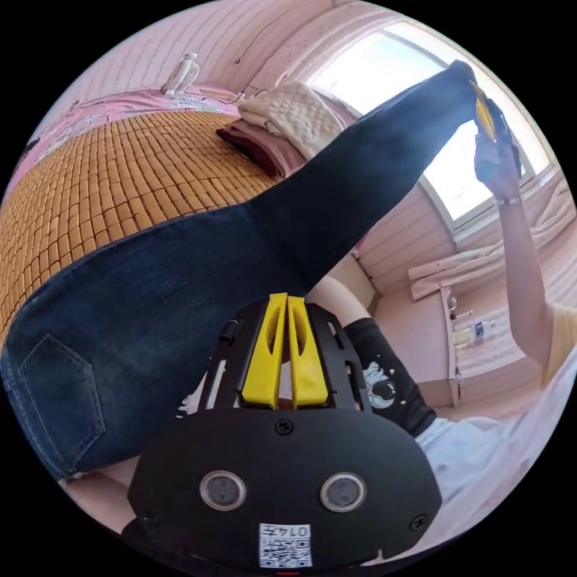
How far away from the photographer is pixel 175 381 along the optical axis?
0.14 metres

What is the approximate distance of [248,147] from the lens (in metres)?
0.35

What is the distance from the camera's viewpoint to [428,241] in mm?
1098

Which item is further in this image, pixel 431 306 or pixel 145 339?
pixel 431 306

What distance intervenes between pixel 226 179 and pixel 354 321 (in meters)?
0.39

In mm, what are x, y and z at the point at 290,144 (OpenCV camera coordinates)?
(-1, -399, 347)

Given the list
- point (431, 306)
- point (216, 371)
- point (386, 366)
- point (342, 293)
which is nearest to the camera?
point (216, 371)

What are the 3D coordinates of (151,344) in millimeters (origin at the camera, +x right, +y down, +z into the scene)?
(-150, 54, 141)

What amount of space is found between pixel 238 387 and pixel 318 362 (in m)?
0.04

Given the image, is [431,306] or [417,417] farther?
[431,306]

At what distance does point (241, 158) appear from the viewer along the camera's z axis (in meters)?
0.37

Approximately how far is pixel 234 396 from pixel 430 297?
1385 millimetres

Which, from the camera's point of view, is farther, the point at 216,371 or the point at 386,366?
the point at 386,366

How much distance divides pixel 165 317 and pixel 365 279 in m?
1.72

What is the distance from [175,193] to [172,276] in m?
0.18

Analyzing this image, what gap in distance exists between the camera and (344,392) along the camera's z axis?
2.39 inches

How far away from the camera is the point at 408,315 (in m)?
1.03

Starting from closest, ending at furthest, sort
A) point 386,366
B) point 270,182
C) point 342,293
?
1. point 386,366
2. point 342,293
3. point 270,182

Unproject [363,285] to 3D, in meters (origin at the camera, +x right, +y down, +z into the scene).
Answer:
(0.699, -0.081, 1.535)

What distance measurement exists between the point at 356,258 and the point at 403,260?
465 millimetres

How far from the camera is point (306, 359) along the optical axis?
0.07 m

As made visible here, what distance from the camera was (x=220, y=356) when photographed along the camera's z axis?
7.4cm

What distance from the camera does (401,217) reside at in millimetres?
1149
